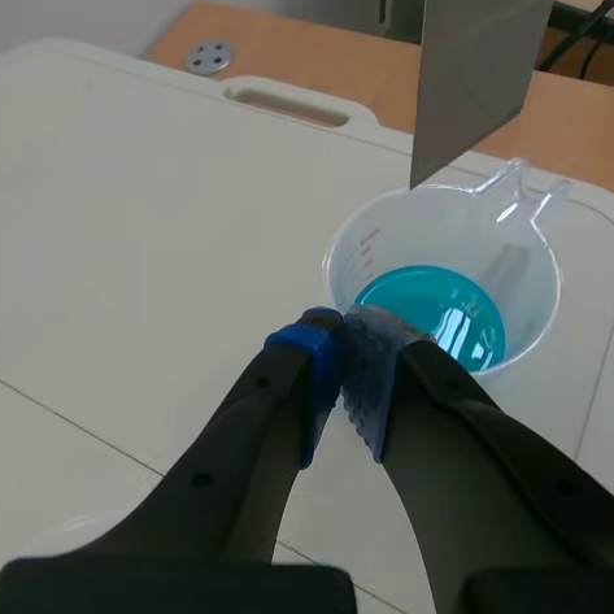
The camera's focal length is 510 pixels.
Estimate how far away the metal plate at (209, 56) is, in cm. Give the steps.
True span ≈ 7.4 cm
Edges: (186, 57), (233, 57)
Span in the image = 233 - 186 = 47 px
Depth = focal length · true span / span in the image = 510 · 7.4 / 47 = 80.3 cm
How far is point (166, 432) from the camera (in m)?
0.284
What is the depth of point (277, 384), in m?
0.082
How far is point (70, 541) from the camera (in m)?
0.264
